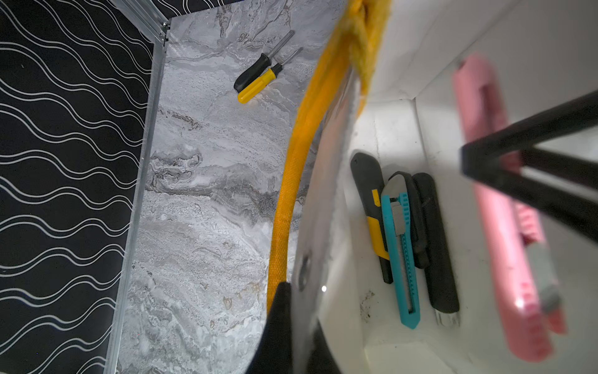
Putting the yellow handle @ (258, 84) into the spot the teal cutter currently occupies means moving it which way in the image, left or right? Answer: right
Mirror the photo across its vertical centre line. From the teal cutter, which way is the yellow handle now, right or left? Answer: right
